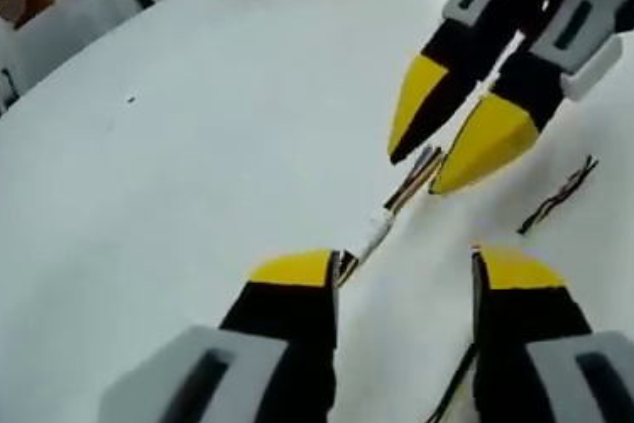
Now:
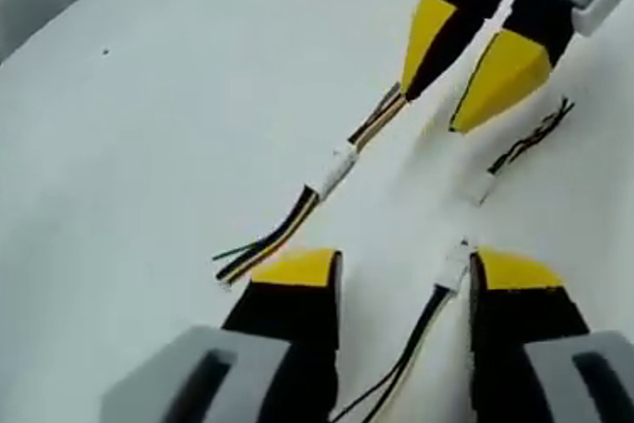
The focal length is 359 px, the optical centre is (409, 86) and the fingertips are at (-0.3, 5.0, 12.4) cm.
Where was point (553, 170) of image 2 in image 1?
[579, 224]
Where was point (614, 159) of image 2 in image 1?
out of view
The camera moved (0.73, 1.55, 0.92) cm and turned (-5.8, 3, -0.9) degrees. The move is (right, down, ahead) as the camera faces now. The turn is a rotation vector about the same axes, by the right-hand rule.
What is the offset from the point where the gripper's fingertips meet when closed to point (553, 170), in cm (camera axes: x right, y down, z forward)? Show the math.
Same point in image 1: (579, 224)
Lens distortion: too large to triangulate
Estimated depth ≈ 17.5 cm
Right of the camera ≈ 7.6 cm
Down from the camera ≈ 4.4 cm
Offset = (right, down, depth) − fingertips = (7.6, 4.4, 17.5) − (-0.3, 5.0, 12.4) = (7.9, -0.6, 5.1) cm
Between the fingers? no
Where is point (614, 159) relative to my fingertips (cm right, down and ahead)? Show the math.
Same point in image 1: out of view, so can't triangulate
Estimated depth ≈ 17.4 cm
Right of the camera ≈ 11.5 cm
Down from the camera ≈ 4.1 cm
Offset = (right, down, depth) − fingertips = (11.5, 4.1, 17.4) − (-0.3, 5.0, 12.4) = (11.8, -0.9, 5.0) cm
Between the fingers? no
